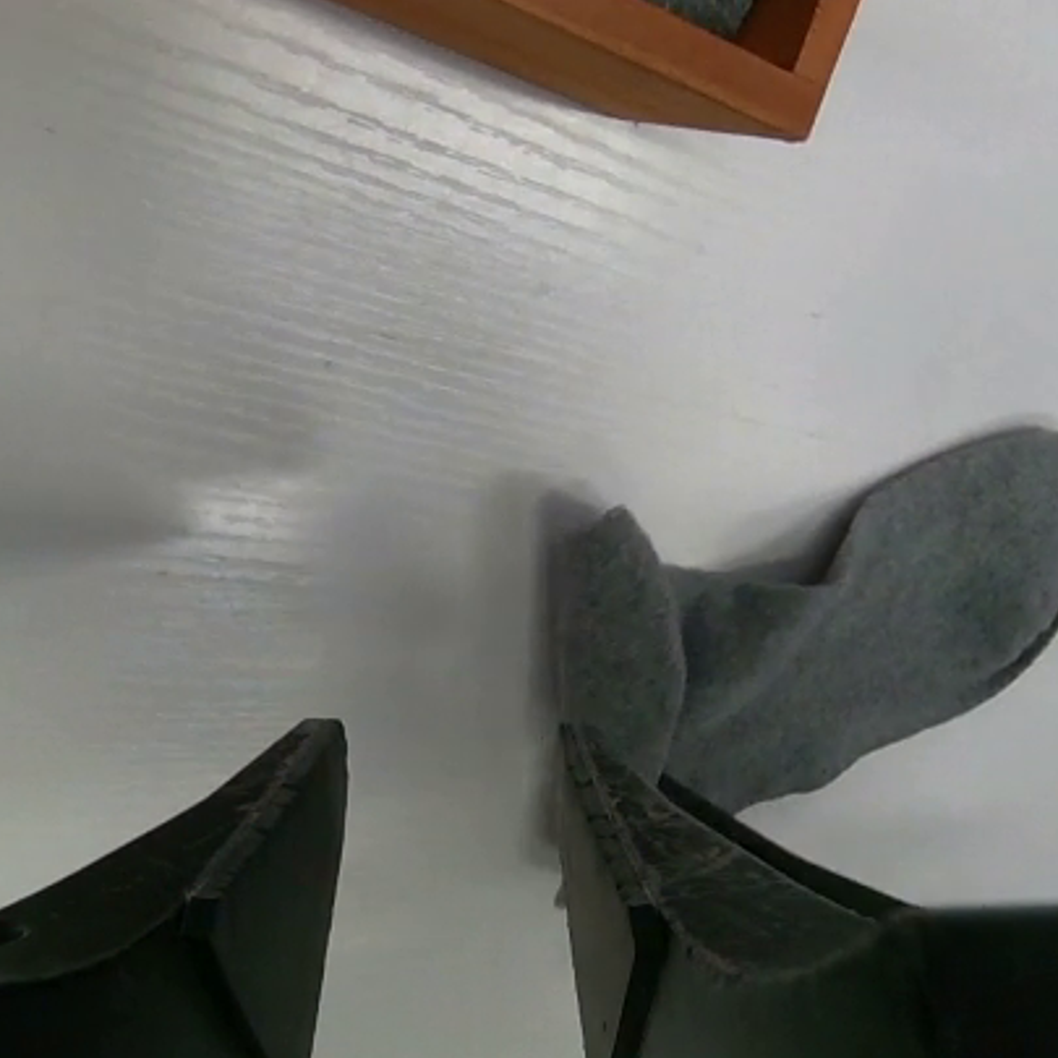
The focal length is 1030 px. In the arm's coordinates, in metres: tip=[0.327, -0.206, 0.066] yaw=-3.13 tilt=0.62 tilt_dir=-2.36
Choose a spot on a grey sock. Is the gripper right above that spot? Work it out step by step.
Grey sock: at (745, 685)
Where the gripper would land: (323, 596)
Gap right in the picture ≈ 0.100 m
Gap up in the picture ≈ -0.042 m
Picture right, in the arm's axes = (cos(yaw), sin(yaw)) = (cos(-3.13), sin(-3.13)) = (-1.000, -0.012)
Picture up, in the arm's axes = (-sin(yaw), cos(yaw)) = (0.012, -1.000)
Move = gap right × picture right + gap up × picture up = 0.100 × (-1.000, -0.012) + (-0.042) × (0.012, -1.000) = (-0.101, 0.041) m
Target = tip + move = (0.327, -0.206) + (-0.101, 0.041) = (0.226, -0.165) m
Length of the move = √((-0.101)² + 0.041²) = 0.109 m
Lined up (within 0.02 m)? 0.109 ≥ 0.02, so no
